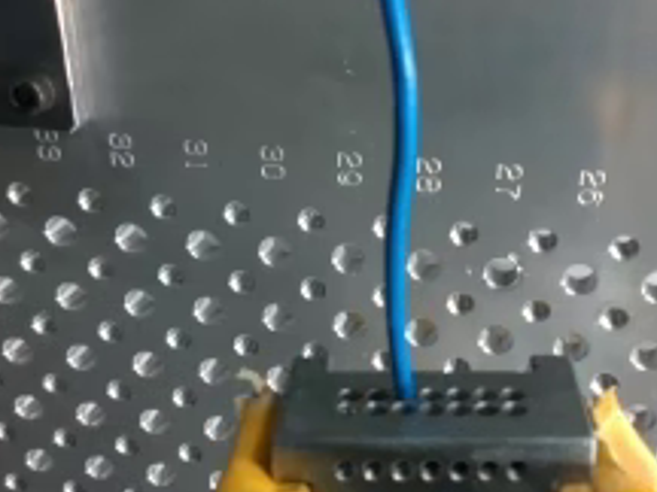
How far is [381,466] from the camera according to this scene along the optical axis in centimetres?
11.7

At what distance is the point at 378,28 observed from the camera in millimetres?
215

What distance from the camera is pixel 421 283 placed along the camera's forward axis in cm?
23.9

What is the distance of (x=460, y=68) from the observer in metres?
0.214

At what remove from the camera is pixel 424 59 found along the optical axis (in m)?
0.215

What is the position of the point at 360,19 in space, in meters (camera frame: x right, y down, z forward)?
(0.008, -0.052, 0.215)

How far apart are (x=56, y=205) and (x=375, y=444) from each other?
16.5cm

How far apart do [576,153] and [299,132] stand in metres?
0.068

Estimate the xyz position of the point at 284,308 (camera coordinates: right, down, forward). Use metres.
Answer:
(-0.012, 0.017, 0.253)

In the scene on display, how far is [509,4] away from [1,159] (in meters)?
0.139

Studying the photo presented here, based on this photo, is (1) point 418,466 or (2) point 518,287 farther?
(2) point 518,287

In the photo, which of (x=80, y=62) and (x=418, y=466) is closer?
(x=418, y=466)

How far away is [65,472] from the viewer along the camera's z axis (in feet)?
0.971

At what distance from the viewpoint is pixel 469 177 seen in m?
0.224

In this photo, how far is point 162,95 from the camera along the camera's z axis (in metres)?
0.235

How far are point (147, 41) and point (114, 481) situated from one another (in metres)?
0.141

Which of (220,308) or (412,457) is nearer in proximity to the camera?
(412,457)

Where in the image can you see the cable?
[399,141]
